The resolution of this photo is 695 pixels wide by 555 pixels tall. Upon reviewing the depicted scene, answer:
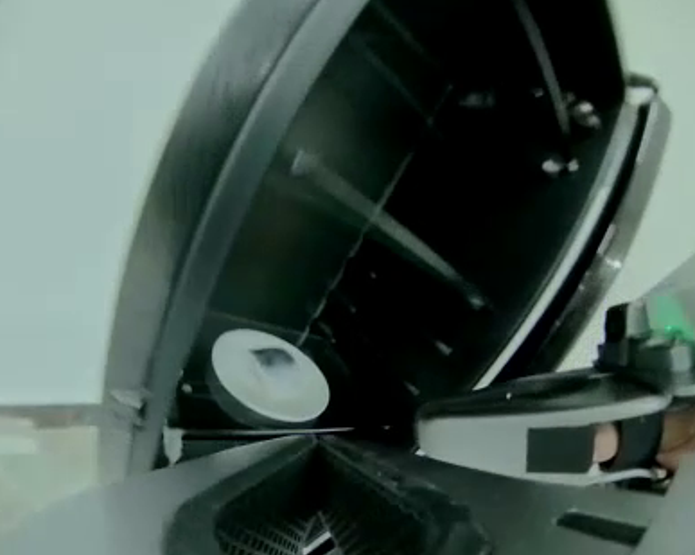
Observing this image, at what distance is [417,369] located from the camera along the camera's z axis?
0.363 meters

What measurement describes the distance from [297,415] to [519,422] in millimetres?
232

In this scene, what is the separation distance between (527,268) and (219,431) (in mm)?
375

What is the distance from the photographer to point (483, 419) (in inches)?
3.86

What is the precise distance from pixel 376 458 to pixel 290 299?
1.353 feet

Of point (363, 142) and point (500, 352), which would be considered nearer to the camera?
point (500, 352)

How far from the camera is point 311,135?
14.68 inches

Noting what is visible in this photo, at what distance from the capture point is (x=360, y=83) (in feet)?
1.219

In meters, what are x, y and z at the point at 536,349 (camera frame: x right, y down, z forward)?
(0.224, 0.079, 0.285)

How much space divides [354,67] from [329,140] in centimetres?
11.8

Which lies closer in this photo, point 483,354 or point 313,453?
point 313,453

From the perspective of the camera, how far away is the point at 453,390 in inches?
12.57

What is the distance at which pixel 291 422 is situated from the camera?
253 millimetres

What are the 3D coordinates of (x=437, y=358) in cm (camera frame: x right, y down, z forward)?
(12.2, 10.6, 34.8)

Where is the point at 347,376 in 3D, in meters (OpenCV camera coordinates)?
(0.002, 0.165, 0.435)

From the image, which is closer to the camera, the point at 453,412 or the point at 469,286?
the point at 453,412

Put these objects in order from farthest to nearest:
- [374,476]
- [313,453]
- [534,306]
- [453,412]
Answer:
[534,306]
[453,412]
[313,453]
[374,476]

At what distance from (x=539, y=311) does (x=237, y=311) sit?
1.416 ft

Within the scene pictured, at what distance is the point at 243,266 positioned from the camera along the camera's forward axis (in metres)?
0.401

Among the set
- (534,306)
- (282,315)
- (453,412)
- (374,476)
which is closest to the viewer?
(374,476)

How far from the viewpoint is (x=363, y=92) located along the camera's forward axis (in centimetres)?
38.0

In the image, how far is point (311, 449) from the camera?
0.090m

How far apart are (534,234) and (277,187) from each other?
13.57 inches
